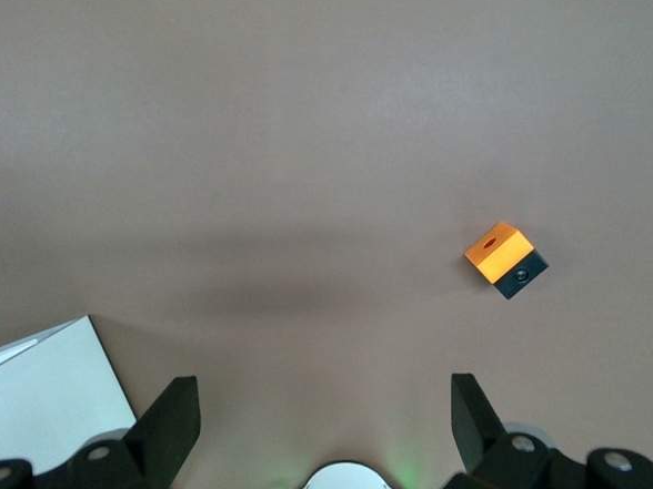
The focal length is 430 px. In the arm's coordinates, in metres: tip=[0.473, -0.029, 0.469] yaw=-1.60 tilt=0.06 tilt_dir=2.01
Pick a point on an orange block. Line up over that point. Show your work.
Orange block: pixel (502, 247)
Going straight down, the gripper lands at: (360, 219)
Gap right in the picture: about 0.187 m
Gap up in the picture: about -0.030 m
Picture right, in the arm's axes = (cos(yaw), sin(yaw)) = (cos(-1.60), sin(-1.60)) = (-0.029, -1.000)
Picture up, in the arm's axes = (-sin(yaw), cos(yaw)) = (1.000, -0.029)
Move = gap right * picture right + gap up * picture up = 0.187 * (-0.029, -1.000) + (-0.030) * (1.000, -0.029) = (-0.035, -0.186) m
Target = tip + move = (0.473, -0.029) + (-0.035, -0.186) = (0.438, -0.215) m
Length of the move = sqrt((-0.035)^2 + (-0.186)^2) = 0.189 m
Lined up to begin with (within 0.02 m)? 0.189 >= 0.02, so no
